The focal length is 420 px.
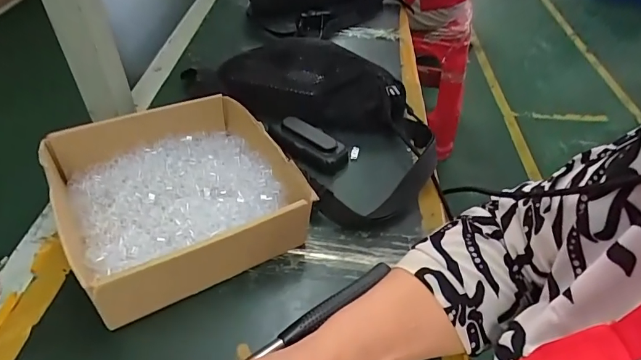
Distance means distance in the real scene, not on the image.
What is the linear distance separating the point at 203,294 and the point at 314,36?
0.52 meters

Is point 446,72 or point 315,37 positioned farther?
point 446,72

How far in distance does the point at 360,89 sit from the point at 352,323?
1.146 ft

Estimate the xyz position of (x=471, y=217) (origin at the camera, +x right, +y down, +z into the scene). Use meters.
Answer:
(0.137, 0.034, 0.379)

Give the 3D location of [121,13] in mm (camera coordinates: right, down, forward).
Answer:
(-484, -406, 1019)

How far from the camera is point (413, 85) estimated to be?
69.5cm

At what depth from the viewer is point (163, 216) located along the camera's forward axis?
0.41 meters

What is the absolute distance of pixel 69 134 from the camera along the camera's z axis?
0.42 m

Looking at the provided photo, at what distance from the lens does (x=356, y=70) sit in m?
0.56

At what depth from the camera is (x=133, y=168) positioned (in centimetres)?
45.0

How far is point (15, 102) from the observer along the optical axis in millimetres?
719

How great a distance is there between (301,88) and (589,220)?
1.214 feet

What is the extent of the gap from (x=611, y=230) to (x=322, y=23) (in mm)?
592

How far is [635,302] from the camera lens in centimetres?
24.7

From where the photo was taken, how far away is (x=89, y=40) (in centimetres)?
42.7

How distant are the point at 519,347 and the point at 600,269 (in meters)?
0.08

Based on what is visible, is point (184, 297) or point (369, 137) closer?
point (184, 297)

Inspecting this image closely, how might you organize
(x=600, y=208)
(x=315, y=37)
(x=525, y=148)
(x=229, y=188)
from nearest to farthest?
(x=600, y=208) < (x=229, y=188) < (x=315, y=37) < (x=525, y=148)

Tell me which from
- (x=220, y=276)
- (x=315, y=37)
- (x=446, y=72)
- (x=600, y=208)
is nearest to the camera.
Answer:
(x=600, y=208)

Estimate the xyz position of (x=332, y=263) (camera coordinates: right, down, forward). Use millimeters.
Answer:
(12, 85, 426)

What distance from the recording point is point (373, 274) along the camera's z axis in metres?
0.40

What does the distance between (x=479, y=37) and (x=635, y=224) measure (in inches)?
82.41

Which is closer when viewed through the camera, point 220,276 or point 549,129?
point 220,276
